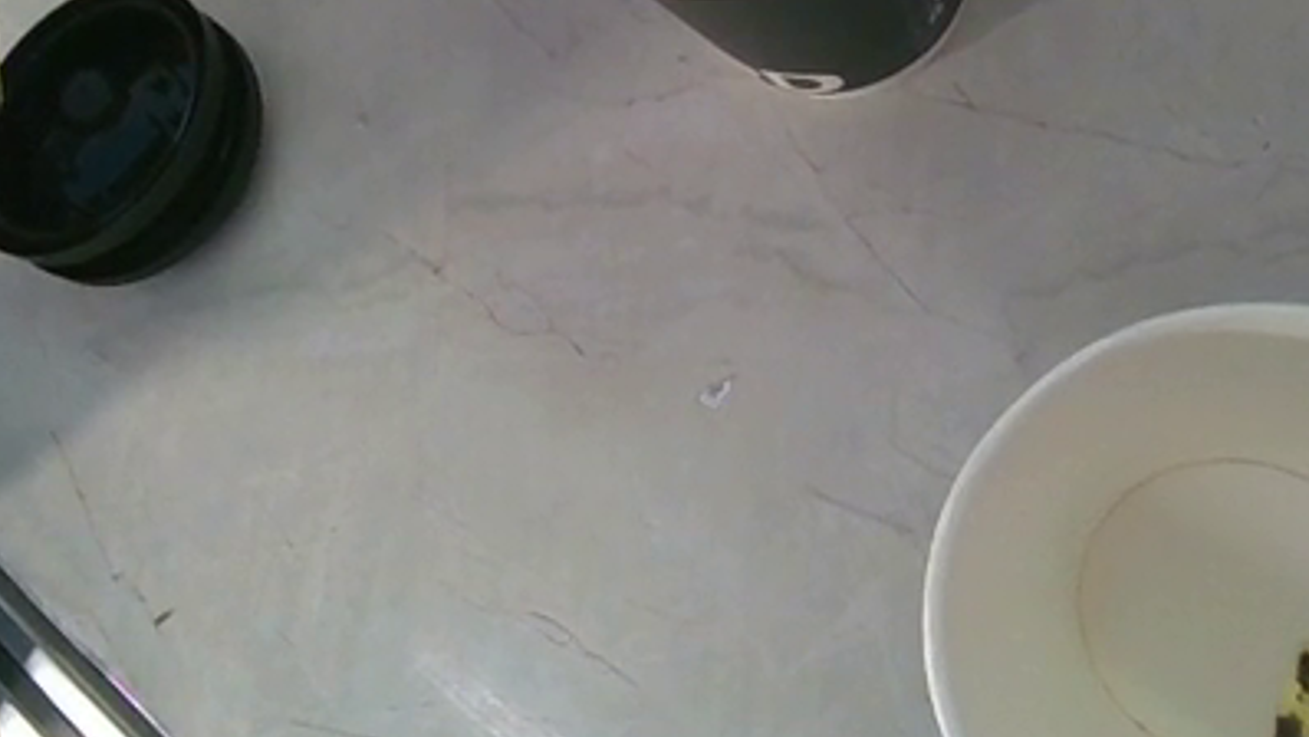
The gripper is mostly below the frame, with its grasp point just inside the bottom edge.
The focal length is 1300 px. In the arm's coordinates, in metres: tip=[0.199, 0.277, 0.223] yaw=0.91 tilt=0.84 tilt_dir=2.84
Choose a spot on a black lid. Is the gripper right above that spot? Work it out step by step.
Black lid: at (110, 162)
Going straight down, the gripper lands at: (985, 659)
Error right in the picture ~ -0.238 m
Error up in the picture ~ 0.140 m
Picture right, in the arm's axes = (cos(yaw), sin(yaw)) = (cos(0.91), sin(0.91)) = (0.614, 0.790)
Picture up, in the arm's axes = (-sin(yaw), cos(yaw)) = (-0.790, 0.614)
Move = error right * picture right + error up * picture up = -0.238 * (0.614, 0.790) + 0.140 * (-0.790, 0.614) = (-0.257, -0.102) m
Target = tip + move = (0.199, 0.277) + (-0.257, -0.102) = (-0.058, 0.175) m
Length of the move = sqrt((-0.257)**2 + (-0.102)**2) = 0.277 m
Lined up (within 0.02 m)? 0.277 >= 0.02, so no
